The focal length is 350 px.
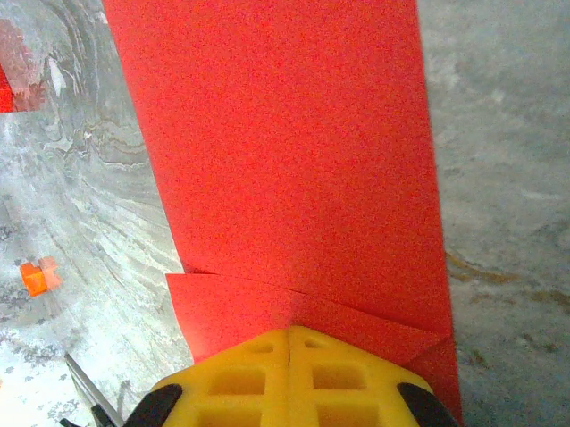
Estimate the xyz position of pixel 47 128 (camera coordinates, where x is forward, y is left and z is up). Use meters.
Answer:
(0.219, 0.150, 0.054)

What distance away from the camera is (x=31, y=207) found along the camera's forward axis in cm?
37.2

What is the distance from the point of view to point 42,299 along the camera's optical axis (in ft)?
2.066

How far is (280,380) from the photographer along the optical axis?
65 millimetres

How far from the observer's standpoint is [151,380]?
22.5 centimetres

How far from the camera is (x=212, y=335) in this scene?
0.128 meters

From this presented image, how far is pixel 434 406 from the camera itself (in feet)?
0.185

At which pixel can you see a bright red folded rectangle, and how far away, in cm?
(285, 151), 7.5 cm

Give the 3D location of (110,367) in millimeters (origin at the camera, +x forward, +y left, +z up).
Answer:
(324, 163, -144)

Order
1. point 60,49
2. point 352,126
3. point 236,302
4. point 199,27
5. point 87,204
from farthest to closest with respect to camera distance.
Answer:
point 87,204, point 60,49, point 236,302, point 199,27, point 352,126

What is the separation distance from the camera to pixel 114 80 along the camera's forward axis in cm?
12.8

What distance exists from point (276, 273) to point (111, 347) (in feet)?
0.862

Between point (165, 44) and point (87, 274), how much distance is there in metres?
0.231

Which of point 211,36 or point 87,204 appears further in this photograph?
point 87,204

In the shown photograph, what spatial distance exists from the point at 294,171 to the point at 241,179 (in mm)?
19

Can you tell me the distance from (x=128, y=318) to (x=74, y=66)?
14.6cm

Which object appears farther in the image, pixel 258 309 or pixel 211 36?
pixel 258 309

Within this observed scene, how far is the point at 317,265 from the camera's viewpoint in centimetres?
7.9
